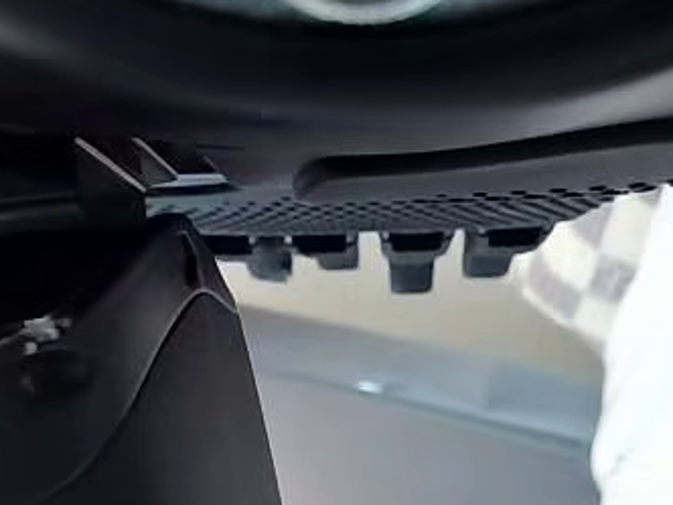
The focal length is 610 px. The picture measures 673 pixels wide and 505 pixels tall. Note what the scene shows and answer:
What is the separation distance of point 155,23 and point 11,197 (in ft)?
0.080

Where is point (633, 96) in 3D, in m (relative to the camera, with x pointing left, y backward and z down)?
(-0.027, -0.059, -0.014)

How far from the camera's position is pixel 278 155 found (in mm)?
64

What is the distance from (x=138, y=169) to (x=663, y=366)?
0.809 meters

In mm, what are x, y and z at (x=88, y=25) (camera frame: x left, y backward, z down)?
(20, -49, -18)

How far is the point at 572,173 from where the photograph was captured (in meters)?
0.072

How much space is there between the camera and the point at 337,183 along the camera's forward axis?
0.234ft

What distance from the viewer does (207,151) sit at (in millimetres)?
64

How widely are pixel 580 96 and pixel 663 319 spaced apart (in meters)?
0.834

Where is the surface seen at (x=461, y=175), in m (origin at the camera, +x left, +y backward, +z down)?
(-0.014, -0.071, -0.009)

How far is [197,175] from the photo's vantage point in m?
0.070

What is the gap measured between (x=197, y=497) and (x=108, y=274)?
0.026 m

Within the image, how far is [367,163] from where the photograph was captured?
0.227 feet

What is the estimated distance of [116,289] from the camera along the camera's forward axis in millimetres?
58

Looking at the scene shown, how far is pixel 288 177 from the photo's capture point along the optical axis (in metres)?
0.070

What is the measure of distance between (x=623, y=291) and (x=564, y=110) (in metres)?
1.011

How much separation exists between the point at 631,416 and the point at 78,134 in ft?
2.961

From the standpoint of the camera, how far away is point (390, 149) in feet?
0.205
